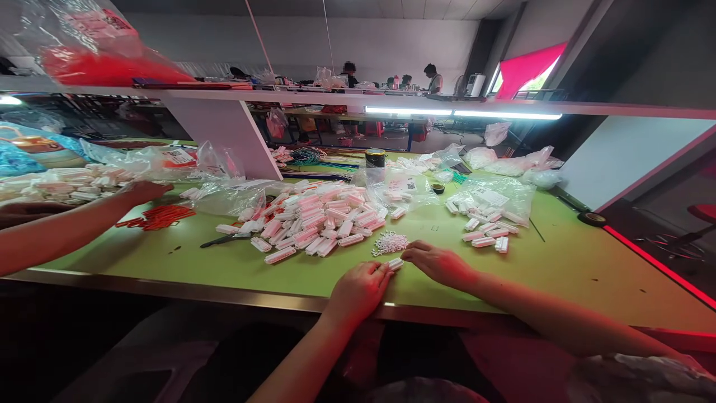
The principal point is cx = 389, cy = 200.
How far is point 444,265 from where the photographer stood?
295 mm

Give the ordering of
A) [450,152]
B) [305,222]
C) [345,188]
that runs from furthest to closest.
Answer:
[450,152] → [345,188] → [305,222]

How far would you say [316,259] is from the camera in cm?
38.9

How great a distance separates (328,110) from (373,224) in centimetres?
244.4

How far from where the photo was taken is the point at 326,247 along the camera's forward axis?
39.7 centimetres

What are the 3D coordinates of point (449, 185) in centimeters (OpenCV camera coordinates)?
(23.0, -7.8, 69.8)

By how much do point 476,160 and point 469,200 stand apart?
1.384ft

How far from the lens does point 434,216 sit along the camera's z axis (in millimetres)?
532

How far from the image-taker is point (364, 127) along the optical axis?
3.568 meters

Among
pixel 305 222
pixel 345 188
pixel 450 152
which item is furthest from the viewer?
pixel 450 152

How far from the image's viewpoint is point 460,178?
0.735 meters

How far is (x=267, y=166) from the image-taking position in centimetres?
62.9

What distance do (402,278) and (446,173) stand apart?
54.1cm

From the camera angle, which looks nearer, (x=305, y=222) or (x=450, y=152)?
(x=305, y=222)

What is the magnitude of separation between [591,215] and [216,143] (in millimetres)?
1173

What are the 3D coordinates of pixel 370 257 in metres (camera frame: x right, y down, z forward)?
(-0.043, 0.164, 0.398)

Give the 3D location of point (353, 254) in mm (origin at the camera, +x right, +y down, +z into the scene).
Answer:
(-79, 157, 404)

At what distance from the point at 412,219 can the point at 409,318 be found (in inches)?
11.27

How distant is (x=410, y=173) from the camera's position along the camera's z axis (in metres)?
0.746

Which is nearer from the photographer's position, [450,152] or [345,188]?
[345,188]

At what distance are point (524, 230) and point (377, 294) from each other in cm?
43.8

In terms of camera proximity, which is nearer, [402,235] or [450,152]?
[402,235]

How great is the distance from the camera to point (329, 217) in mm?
452
